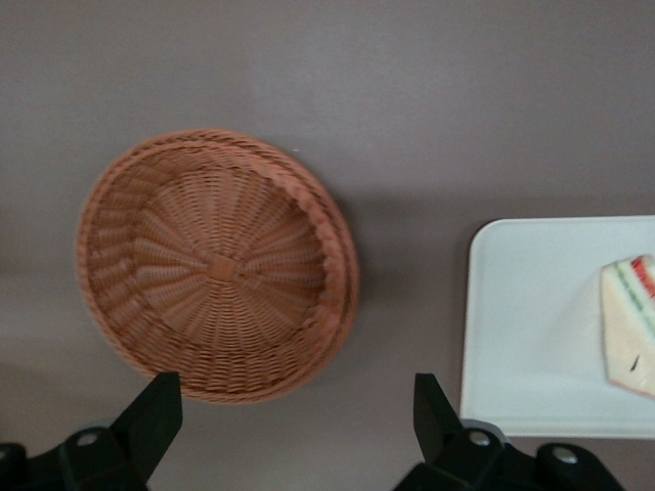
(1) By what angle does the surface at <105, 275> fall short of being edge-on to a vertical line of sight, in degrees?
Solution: Roughly 30°
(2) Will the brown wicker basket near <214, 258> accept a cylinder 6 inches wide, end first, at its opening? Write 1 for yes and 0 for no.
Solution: 1
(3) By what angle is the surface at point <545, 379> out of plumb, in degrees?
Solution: Roughly 90°
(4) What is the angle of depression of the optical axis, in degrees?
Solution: Roughly 75°
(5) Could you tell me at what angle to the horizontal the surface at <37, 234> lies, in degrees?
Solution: Roughly 0°
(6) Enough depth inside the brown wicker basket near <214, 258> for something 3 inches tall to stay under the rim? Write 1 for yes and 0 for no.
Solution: 0
